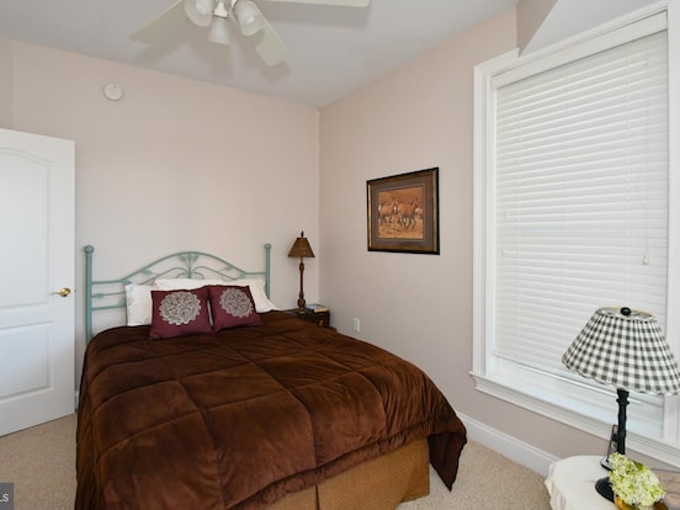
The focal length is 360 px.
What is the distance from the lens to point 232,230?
3.61 m

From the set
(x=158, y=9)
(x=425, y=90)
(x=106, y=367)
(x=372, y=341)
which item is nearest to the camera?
(x=106, y=367)

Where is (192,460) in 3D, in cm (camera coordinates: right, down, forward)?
(-52, 72, 126)

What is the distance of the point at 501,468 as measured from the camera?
2279mm

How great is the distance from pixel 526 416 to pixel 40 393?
11.0 feet

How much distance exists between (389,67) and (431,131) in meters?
0.74

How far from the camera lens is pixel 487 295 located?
247 centimetres

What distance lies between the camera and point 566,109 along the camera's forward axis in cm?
213

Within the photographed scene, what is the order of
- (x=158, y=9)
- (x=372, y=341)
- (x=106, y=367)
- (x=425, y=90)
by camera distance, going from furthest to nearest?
1. (x=372, y=341)
2. (x=425, y=90)
3. (x=158, y=9)
4. (x=106, y=367)

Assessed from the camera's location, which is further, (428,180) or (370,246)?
(370,246)

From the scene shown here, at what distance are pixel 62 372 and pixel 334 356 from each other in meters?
2.16

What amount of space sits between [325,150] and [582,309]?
2865 mm

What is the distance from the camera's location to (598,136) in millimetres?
2010

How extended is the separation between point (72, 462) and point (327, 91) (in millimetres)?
3577

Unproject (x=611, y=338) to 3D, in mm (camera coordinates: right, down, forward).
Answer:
(962, 296, 1333)

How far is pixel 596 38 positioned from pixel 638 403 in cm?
189

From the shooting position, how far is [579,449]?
206cm

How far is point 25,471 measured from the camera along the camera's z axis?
207 cm

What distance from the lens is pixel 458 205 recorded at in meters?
2.66

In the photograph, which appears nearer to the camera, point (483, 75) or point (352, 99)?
point (483, 75)

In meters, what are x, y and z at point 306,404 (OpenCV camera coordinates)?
(-0.15, 0.66, 1.60)

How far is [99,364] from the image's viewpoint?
1969 millimetres

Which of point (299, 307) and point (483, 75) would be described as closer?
point (483, 75)
